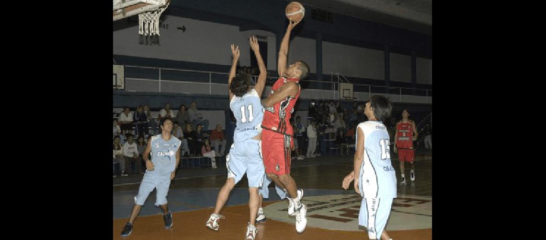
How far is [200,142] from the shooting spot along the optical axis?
52.0 ft

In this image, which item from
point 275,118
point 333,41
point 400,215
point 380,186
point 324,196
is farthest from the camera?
point 333,41

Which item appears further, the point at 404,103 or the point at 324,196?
the point at 404,103

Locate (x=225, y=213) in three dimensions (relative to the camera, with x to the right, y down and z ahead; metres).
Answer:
(-0.69, 1.36, 7.10)

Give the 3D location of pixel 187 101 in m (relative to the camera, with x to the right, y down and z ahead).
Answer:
(-2.98, -0.66, 16.92)

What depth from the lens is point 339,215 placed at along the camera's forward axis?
22.4 feet

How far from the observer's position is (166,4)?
25.0ft

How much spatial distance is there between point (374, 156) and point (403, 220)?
253 centimetres

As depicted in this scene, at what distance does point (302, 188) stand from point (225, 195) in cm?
470

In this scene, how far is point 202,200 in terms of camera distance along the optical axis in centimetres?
856

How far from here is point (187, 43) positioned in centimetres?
2109

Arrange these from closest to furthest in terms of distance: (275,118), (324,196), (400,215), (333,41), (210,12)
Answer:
(275,118), (400,215), (324,196), (210,12), (333,41)

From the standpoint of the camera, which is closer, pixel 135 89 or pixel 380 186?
pixel 380 186

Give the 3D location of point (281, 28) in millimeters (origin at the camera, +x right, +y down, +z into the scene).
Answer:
(356, -3896, 20703)

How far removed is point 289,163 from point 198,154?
10387 mm

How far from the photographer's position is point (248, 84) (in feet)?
18.1

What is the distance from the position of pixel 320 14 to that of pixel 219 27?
15.8ft

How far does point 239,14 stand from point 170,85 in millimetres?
3867

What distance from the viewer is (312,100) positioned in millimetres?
20172

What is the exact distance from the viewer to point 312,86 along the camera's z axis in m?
23.6

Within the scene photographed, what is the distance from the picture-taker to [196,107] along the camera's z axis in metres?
17.3

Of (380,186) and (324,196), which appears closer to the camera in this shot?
(380,186)

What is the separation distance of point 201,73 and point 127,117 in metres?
6.83
